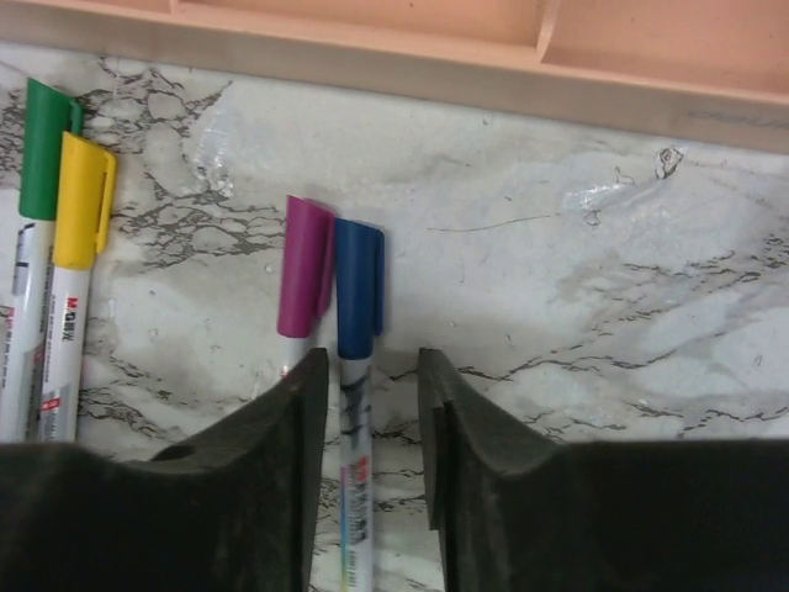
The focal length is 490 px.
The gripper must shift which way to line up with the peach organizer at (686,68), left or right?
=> right
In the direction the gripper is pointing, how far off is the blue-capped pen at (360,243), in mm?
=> 20
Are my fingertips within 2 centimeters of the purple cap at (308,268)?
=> no
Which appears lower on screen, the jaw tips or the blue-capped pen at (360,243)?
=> the jaw tips
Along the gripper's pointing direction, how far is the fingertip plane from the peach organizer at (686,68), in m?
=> 0.047
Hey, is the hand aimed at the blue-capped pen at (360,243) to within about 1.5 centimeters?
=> no
